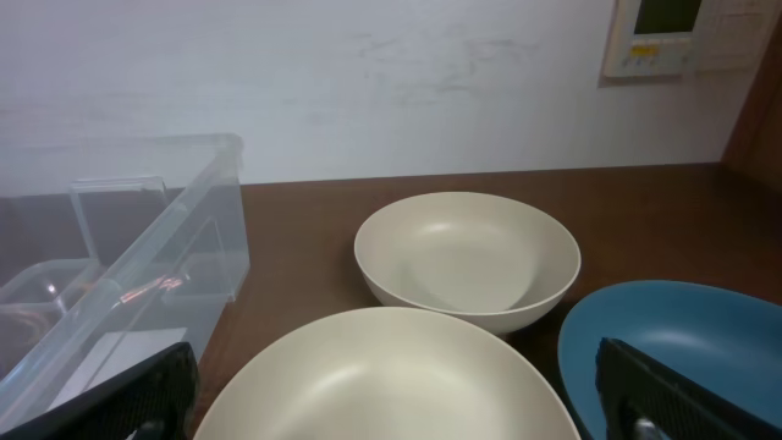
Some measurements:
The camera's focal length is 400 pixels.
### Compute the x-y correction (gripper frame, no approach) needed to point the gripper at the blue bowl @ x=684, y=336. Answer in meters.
0.231 meters right, then 0.140 meters down

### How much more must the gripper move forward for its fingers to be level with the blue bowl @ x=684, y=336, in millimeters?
171 millimeters

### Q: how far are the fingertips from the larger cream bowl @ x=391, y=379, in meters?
0.205 meters

